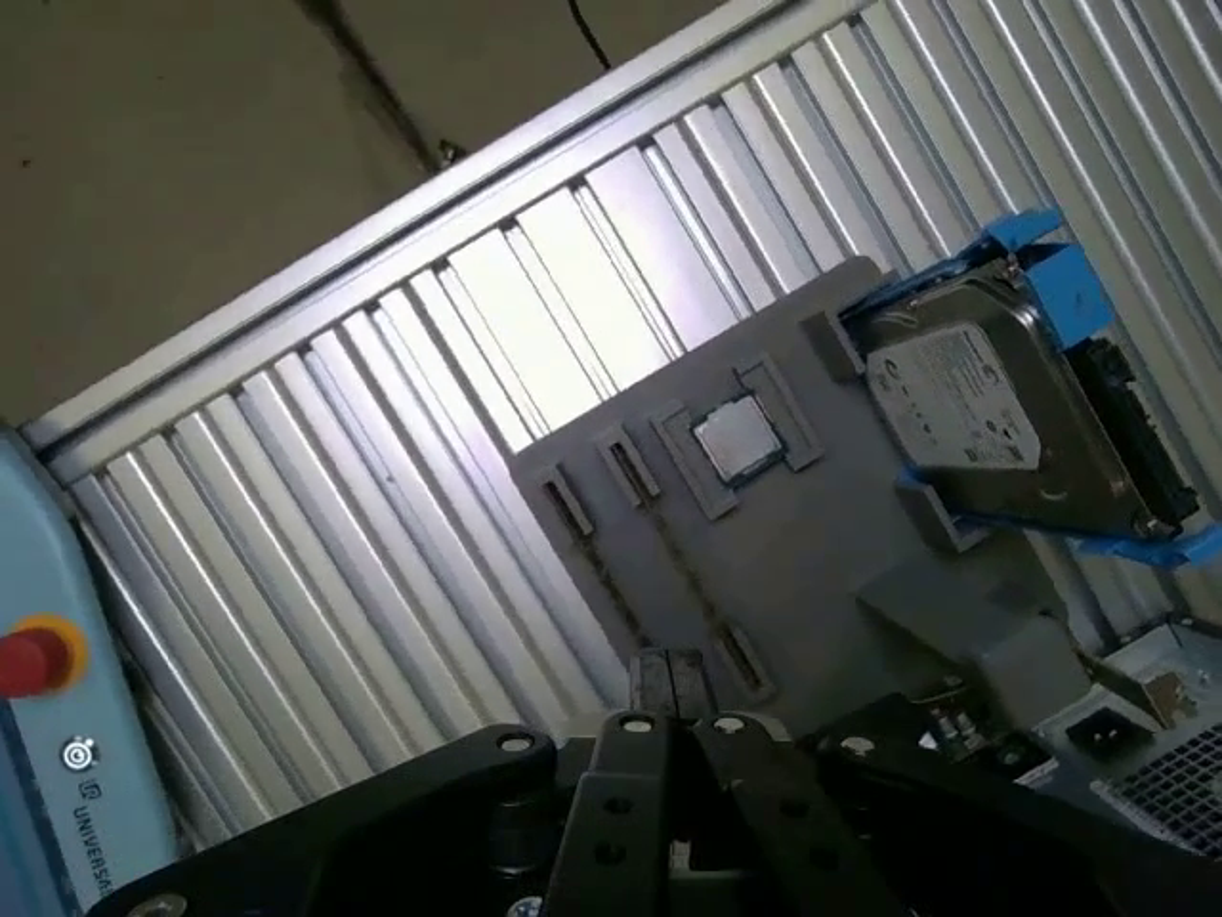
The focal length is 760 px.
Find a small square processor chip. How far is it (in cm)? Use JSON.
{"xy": [736, 440], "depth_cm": 35.7}
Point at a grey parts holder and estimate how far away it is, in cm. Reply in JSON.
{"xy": [802, 575], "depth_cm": 37.1}
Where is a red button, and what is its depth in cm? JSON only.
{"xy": [39, 660], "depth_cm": 32.7}
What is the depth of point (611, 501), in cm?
36.5
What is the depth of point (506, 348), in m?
0.37
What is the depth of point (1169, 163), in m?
0.37
